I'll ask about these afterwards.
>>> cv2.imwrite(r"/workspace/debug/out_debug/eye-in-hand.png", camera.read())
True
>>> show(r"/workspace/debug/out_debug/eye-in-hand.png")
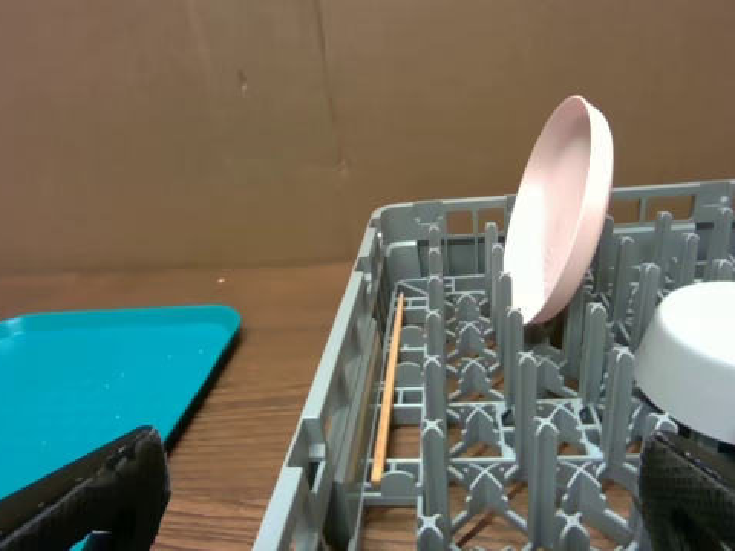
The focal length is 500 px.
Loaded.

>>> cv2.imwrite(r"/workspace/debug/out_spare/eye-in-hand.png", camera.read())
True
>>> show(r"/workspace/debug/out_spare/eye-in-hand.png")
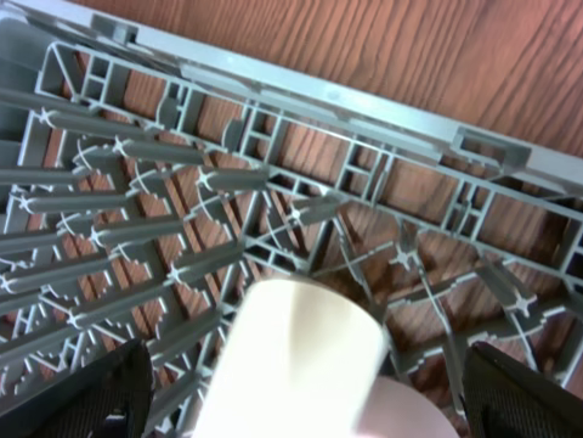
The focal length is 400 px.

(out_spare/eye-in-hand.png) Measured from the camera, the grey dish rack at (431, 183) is 246 millimeters away.
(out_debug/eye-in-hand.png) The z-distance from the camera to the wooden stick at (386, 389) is 371 millimeters.
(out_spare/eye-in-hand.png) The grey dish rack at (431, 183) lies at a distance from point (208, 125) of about 161 millimeters.
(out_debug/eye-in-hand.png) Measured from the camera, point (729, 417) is 241 millimeters away.
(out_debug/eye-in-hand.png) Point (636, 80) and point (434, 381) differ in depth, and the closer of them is point (434, 381).
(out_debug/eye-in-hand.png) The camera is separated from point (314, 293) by 581 millimeters.
